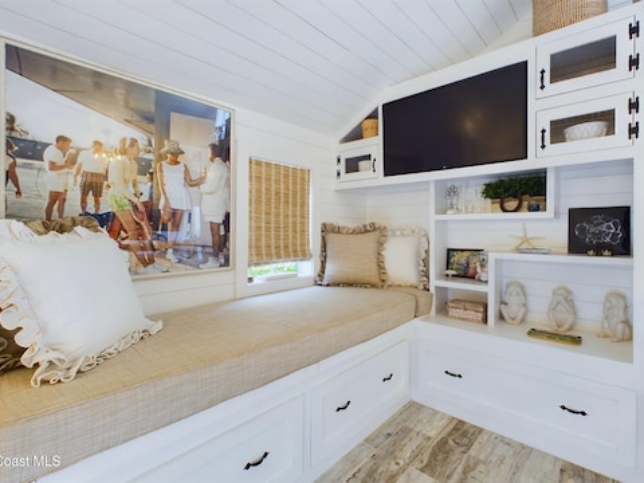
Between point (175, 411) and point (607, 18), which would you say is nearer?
point (175, 411)

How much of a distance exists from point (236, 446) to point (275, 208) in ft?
5.24

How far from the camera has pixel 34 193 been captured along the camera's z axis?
1.47 metres

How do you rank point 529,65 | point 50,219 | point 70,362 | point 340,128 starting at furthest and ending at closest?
1. point 340,128
2. point 529,65
3. point 50,219
4. point 70,362

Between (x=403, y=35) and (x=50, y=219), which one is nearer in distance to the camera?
(x=50, y=219)

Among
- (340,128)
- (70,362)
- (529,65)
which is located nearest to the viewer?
(70,362)

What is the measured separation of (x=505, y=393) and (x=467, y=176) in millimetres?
1332

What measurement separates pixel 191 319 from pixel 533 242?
2200 millimetres

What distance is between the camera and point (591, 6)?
167cm

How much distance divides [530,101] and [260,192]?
1.77 m

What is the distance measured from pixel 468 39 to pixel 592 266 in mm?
1704

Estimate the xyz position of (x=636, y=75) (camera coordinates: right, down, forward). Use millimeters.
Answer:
(1507, -792, 1493)

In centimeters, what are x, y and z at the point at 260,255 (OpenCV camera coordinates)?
(-43, 10, 238)

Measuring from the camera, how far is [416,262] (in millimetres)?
2499

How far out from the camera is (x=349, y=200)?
301 cm

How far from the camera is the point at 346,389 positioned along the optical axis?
1724 millimetres

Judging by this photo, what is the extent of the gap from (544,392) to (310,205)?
6.55 feet

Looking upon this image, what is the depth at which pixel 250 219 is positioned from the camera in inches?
91.0

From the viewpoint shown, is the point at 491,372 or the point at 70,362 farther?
the point at 491,372

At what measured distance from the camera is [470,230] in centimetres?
245

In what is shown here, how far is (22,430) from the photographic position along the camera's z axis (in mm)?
798

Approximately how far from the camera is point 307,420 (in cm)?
151

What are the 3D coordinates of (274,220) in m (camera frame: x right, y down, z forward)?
(-0.35, -0.16, 2.47)
